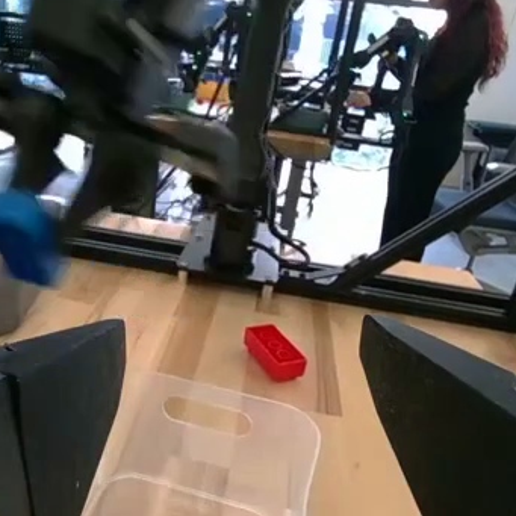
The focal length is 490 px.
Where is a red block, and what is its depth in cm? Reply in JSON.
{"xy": [280, 359], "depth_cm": 46.6}
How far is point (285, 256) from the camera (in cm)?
66.9
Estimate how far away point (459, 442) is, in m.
0.07
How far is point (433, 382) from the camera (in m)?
0.08
